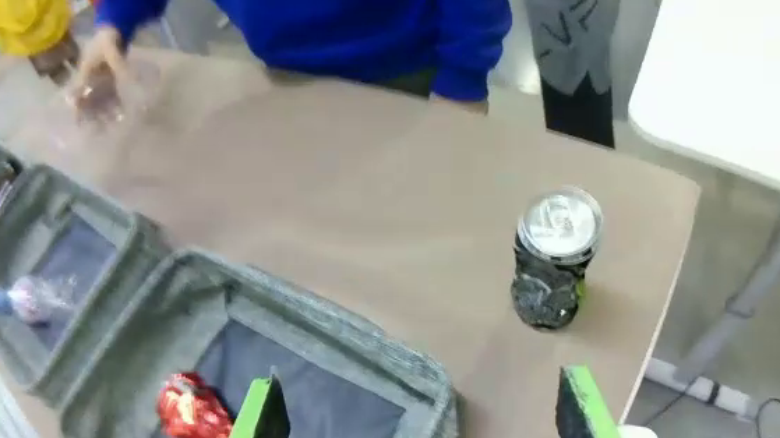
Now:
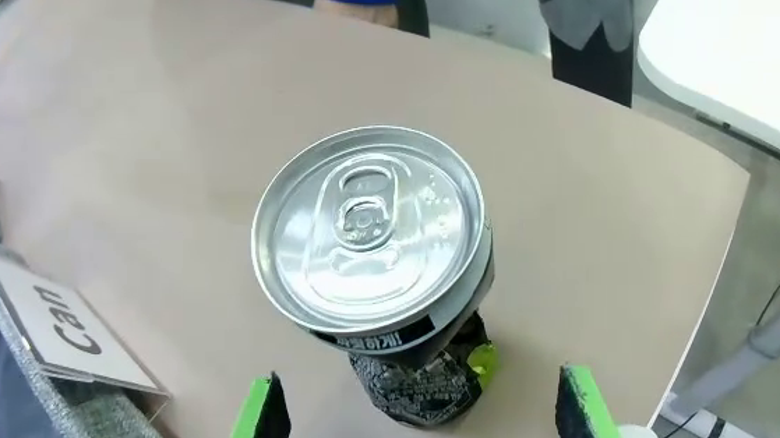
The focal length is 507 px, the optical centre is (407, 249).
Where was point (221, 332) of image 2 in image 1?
[426, 303]
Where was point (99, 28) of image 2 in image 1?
[216, 105]
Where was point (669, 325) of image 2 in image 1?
[663, 270]
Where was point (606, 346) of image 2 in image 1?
[633, 283]
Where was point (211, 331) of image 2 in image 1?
[419, 304]
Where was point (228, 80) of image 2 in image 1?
[368, 151]
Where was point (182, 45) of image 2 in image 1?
[314, 123]
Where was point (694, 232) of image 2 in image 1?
[670, 223]
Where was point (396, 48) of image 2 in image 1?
[482, 127]
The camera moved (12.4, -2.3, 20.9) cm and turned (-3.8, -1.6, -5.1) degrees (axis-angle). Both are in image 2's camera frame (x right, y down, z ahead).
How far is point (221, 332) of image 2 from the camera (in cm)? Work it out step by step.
In image 1: (426, 303)
Lens distortion: too large to triangulate
Depth by eye ≈ 25.2 cm
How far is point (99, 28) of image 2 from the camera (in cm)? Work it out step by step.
In image 1: (216, 105)
Lens distortion: too large to triangulate
Depth by eye ≈ 49.2 cm
